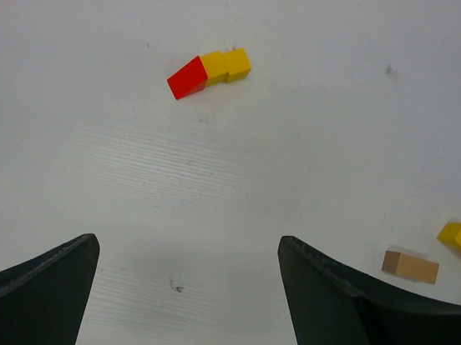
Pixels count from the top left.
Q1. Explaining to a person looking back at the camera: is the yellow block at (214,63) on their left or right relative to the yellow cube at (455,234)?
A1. right

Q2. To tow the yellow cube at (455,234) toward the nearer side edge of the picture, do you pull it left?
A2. no

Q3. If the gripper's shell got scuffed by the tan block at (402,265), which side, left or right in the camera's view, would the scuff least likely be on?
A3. left

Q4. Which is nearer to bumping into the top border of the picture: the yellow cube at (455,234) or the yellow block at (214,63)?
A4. the yellow block

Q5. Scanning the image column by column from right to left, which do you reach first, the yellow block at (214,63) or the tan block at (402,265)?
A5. the tan block

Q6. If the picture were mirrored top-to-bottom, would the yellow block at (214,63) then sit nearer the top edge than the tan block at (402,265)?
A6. no

